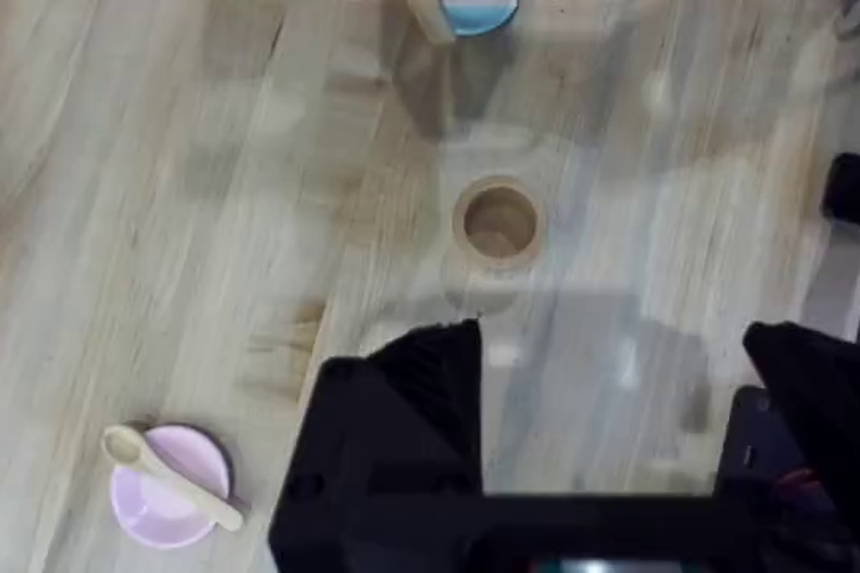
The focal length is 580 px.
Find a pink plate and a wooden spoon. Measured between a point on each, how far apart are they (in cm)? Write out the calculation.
Pink plate: at (188, 510), depth: about 38.5 cm
Wooden spoon: at (174, 476), depth: about 37.5 cm
Gap in the image plane: about 2.6 cm
Depth gap = 38.5 - 37.5 = 1.0 cm
Total distance = sqrt(gap in the image plane^2 + depth gap^2) = sqrt(2.6^2 + 1.0^2) = 2.8 cm
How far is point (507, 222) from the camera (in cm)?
38.0
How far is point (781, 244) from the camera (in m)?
0.400
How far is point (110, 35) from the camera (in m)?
0.425
